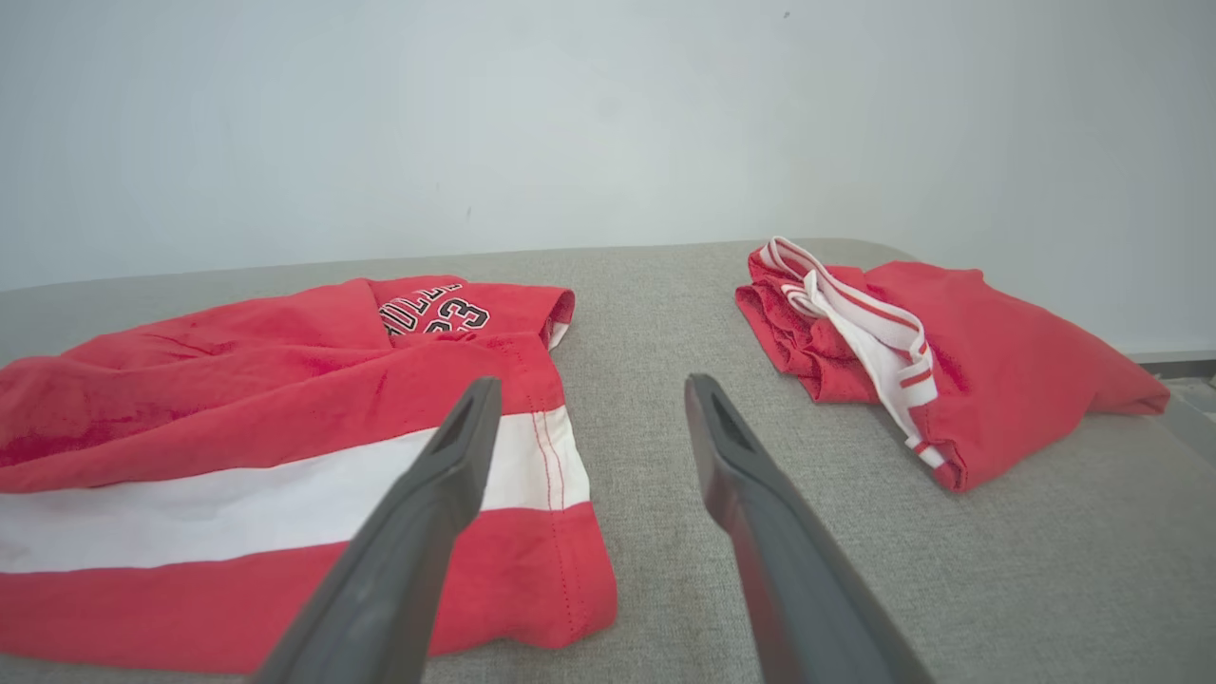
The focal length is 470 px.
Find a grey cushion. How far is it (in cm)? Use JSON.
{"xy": [1040, 576], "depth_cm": 17.3}
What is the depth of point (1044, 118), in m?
0.55
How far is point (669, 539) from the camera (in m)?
0.19
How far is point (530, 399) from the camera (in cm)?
20.4
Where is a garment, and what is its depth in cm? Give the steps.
Location: (897, 335)
Opposite edges: (749, 258), (1062, 435)
Apparent span = sqrt((1062 - 749)^2 + (435 - 258)^2) = 360 px
Physical span: about 20.0 cm
Depth = focal length * physical span / apparent span = 470 * 20.0 / 360 = 26.1 cm
